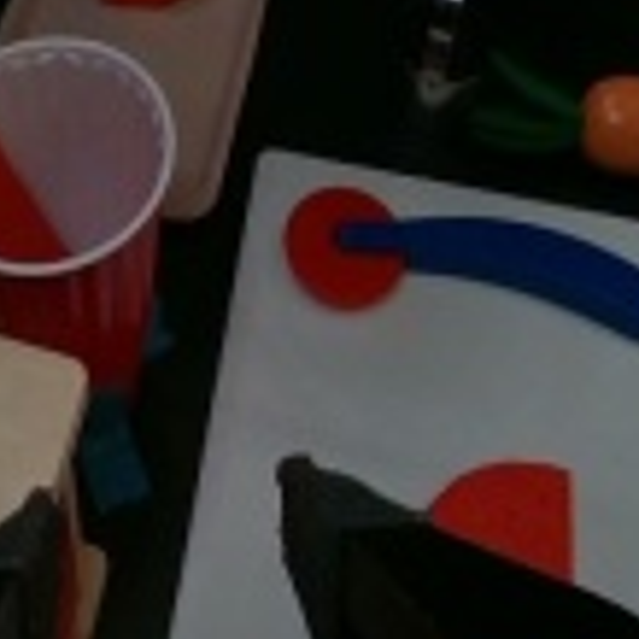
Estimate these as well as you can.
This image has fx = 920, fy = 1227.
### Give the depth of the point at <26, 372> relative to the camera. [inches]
about 10.9 inches

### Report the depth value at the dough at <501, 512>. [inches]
about 15.4 inches

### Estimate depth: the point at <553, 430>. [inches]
about 16.3 inches

